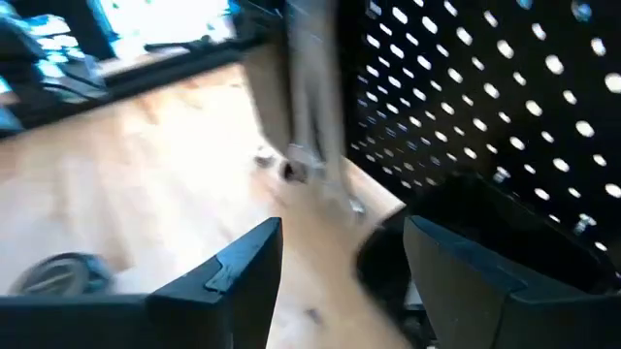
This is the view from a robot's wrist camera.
Operator: I'd like the distance from the camera to the surface at (x=128, y=92).
(1) 2.24 meters
(2) 1.08 meters
(3) 0.52 meters
(4) 0.25 meters
Robot: 3
Operator: Estimate depth: the surface at (x=397, y=71).
(1) 0.23 meters
(2) 0.16 meters
(3) 0.10 meters
(4) 0.35 meters
Robot: 1
Operator: How much more distant than the surface at (x=121, y=151) is the surface at (x=224, y=68)?
(1) 0.08 meters
(2) 0.17 meters
Robot: 2
Operator: How much deeper does the surface at (x=459, y=103) sit in the image than the surface at (x=558, y=60)?
(1) 0.06 meters
(2) 0.03 meters
(3) 0.15 meters
(4) 0.09 meters
Robot: 1
Operator: Guess how far the surface at (x=152, y=75) is from the lens.
(1) 0.82 meters
(2) 0.55 meters
(3) 1.21 meters
(4) 0.37 meters
Robot: 2
Operator: Find the real distance, not the image one, between the surface at (x=152, y=75) and the surface at (x=397, y=71).
(1) 0.33 meters
(2) 0.22 meters
(3) 0.48 meters
Robot: 3
